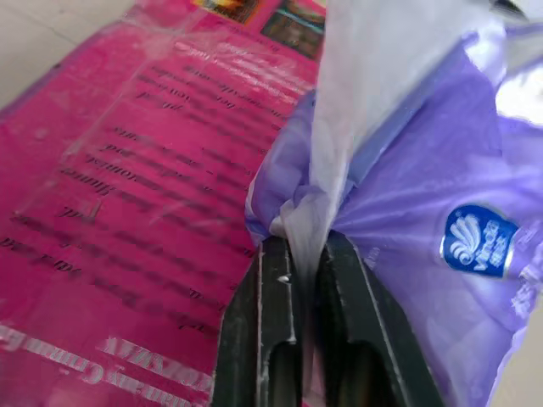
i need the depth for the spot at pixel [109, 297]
3.6 inches.

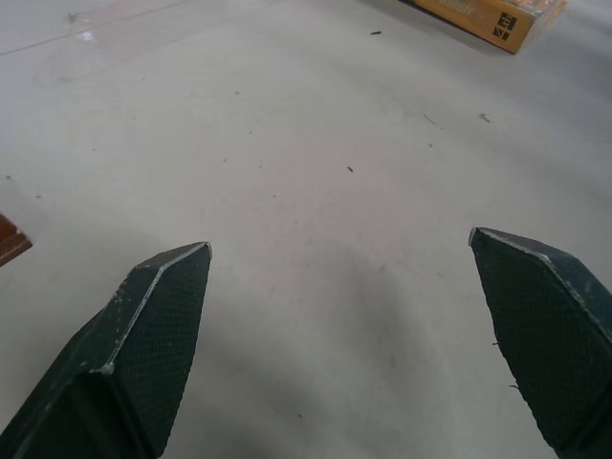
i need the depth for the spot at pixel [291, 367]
4.6 inches.

